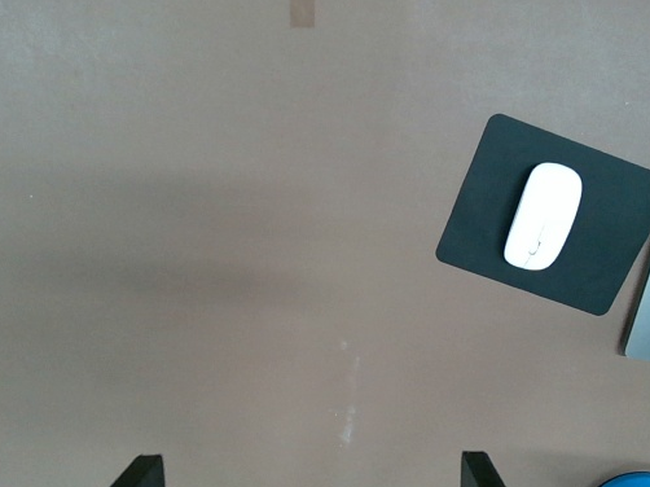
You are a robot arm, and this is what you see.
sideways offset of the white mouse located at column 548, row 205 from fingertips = right: 211 millimeters
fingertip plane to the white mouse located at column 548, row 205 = 348 millimeters
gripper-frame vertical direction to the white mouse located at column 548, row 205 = up
